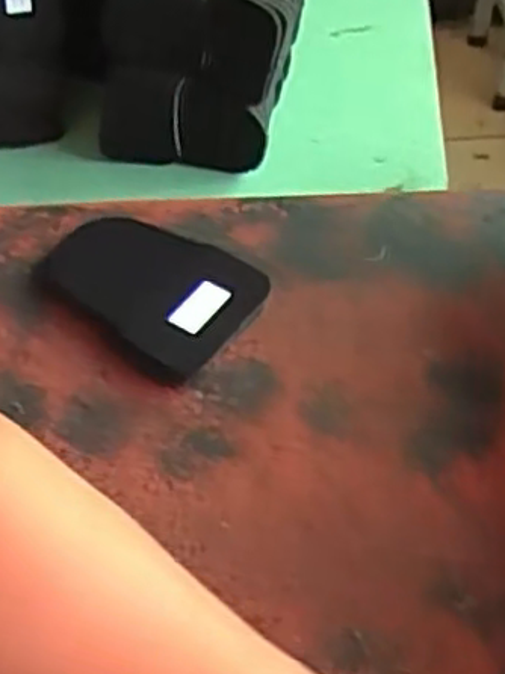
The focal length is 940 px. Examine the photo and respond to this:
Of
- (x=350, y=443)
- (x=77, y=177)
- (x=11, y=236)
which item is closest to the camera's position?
(x=350, y=443)

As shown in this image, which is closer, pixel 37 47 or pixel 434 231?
pixel 434 231

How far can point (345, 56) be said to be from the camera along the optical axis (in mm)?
965

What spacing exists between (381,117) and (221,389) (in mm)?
403

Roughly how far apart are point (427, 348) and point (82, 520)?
0.29 meters

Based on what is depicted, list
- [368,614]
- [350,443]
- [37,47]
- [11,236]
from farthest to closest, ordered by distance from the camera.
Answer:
1. [37,47]
2. [11,236]
3. [350,443]
4. [368,614]

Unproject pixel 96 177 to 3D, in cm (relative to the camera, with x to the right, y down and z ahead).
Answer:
(-14.2, -14.5, 84.5)

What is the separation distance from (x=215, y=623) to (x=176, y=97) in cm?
50.6

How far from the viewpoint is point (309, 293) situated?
639 millimetres

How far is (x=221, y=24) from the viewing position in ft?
2.33

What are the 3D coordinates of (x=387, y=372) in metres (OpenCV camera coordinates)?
(0.086, 0.022, 0.598)

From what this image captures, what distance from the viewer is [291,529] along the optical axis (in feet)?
1.75

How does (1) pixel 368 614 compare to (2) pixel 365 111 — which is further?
(2) pixel 365 111

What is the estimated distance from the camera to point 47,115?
2.670 ft

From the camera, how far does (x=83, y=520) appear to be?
1.290 feet

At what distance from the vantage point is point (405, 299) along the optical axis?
635 mm

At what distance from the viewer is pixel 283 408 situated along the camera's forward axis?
58.2cm

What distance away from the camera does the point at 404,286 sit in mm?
642

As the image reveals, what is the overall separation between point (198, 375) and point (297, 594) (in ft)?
0.48

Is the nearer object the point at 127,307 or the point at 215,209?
the point at 127,307

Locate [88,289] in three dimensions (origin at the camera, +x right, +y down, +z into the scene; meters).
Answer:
(-0.108, -0.032, 0.619)

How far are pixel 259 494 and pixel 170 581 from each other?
0.16 meters

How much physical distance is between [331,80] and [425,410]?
0.47 metres
